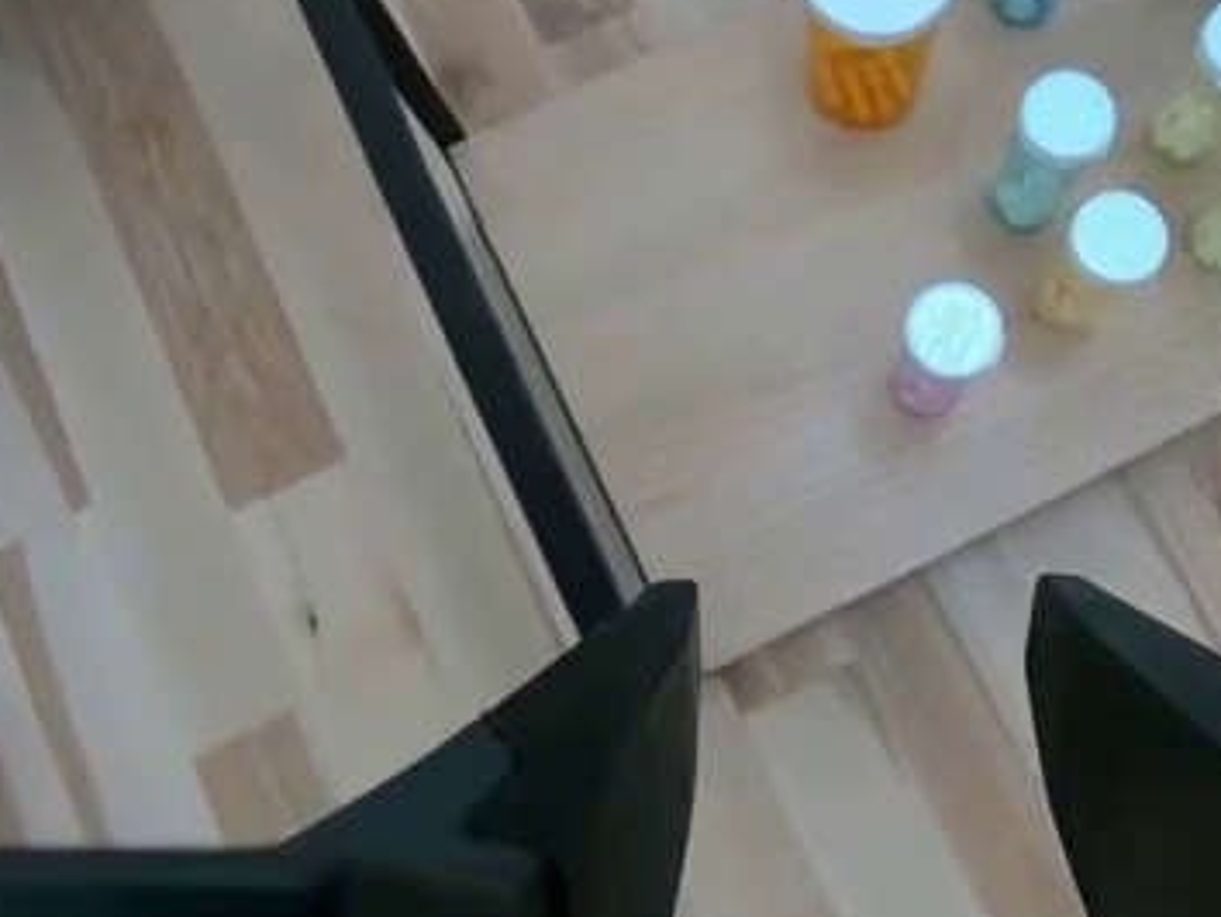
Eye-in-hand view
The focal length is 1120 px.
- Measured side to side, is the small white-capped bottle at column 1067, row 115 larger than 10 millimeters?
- yes
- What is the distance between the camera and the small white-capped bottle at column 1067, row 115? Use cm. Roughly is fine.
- 31 centimeters
